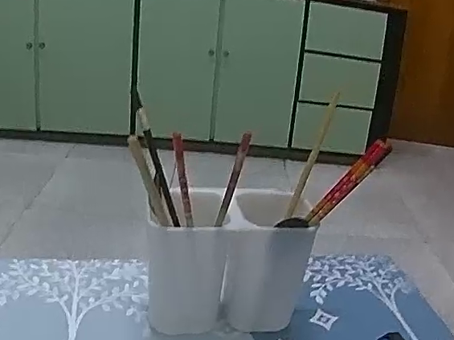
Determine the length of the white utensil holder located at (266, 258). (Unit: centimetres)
14

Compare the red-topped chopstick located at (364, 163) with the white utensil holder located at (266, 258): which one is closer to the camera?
red-topped chopstick

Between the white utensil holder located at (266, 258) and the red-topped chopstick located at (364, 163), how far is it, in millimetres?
121

